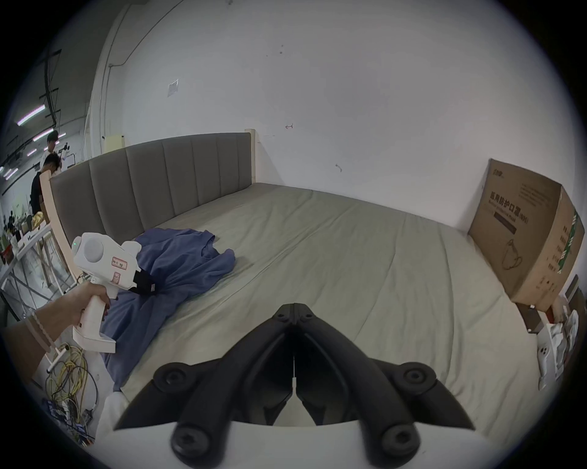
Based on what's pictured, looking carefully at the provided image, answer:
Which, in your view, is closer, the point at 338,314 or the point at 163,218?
the point at 338,314

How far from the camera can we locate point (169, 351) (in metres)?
0.210

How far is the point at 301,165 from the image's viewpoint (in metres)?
1.034

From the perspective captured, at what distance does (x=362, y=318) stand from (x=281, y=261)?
248 millimetres

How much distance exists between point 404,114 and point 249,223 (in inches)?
37.80

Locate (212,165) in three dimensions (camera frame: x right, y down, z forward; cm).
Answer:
(-42.2, -36.5, 80.3)

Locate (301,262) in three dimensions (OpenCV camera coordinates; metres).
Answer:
(0.021, 0.073, 0.458)

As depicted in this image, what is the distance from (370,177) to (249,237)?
756 mm

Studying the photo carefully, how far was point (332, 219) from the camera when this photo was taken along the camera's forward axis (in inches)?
27.62

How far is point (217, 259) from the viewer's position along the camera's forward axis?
1.337 feet

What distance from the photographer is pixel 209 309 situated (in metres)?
0.308

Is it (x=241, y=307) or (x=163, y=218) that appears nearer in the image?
(x=241, y=307)

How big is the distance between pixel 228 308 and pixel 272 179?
0.998 metres

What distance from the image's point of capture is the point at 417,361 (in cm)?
21.0

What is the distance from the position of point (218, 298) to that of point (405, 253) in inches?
22.59

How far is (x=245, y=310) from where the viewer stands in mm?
318

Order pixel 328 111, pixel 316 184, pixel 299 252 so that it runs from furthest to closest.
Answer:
pixel 316 184 → pixel 328 111 → pixel 299 252

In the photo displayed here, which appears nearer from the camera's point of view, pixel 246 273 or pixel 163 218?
pixel 246 273

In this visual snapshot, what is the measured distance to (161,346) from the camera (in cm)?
21.3

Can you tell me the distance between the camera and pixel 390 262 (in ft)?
1.529

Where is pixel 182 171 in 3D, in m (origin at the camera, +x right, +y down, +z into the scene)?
(-0.500, -0.287, 0.649)

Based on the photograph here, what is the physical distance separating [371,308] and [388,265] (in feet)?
0.589

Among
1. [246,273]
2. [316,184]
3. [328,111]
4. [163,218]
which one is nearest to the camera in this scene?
[246,273]
